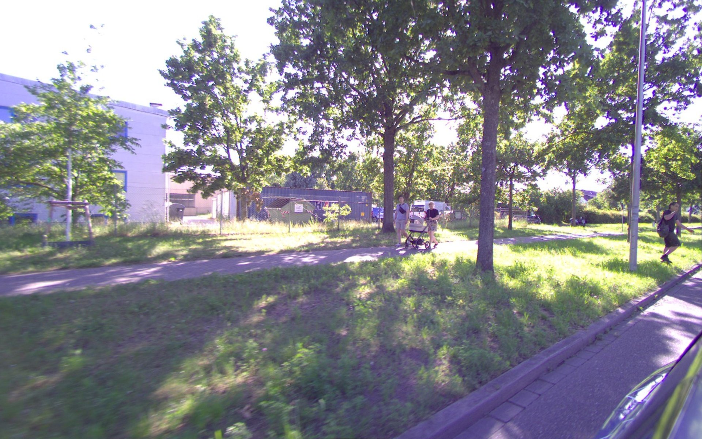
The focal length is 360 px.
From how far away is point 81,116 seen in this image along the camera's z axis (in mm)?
9539

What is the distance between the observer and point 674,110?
614 inches

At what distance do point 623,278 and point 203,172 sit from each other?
567 inches

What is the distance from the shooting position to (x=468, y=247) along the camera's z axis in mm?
11737

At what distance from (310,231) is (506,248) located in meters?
9.11

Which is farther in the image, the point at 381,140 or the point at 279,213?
the point at 279,213

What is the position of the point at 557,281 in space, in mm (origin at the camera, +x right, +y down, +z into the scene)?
(3981, 1189, 6832)

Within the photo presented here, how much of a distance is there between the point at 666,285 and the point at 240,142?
53.2ft

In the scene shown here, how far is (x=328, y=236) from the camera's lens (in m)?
15.0

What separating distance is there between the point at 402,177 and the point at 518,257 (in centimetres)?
1660

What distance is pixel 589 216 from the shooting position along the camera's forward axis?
57.3 meters

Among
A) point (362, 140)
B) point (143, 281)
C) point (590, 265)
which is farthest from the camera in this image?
point (362, 140)

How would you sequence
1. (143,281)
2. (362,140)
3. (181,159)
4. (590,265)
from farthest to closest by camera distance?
(362,140)
(181,159)
(590,265)
(143,281)

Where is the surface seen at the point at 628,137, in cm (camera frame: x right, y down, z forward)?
(1202, -321, 1547)

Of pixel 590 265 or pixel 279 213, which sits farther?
pixel 279 213

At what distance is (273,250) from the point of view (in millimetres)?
10441

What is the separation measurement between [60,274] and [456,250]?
31.5 ft

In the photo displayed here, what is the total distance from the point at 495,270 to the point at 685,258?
7977 millimetres

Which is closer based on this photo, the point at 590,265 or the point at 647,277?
the point at 647,277

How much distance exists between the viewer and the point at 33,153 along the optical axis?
12405mm

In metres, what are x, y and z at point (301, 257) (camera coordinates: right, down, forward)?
(-1.17, 1.05, 9.46)

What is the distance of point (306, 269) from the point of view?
717cm

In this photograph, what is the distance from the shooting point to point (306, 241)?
501 inches
